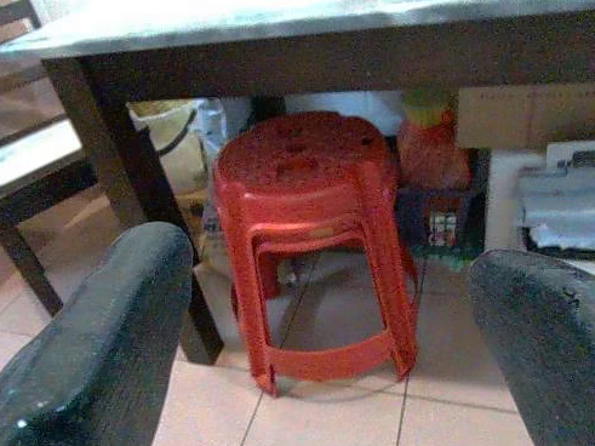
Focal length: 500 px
* **larger camera distance the surface at (x=379, y=302) or the surface at (x=129, y=41):** The surface at (x=379, y=302).
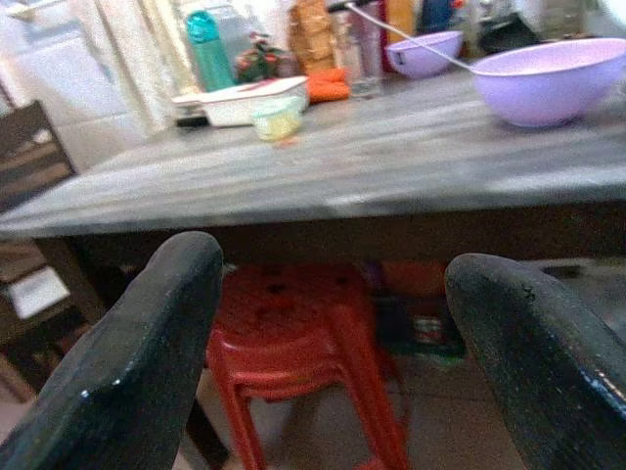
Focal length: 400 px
* **larger camera distance the surface at (x=424, y=148) or the surface at (x=205, y=321):** The surface at (x=424, y=148).
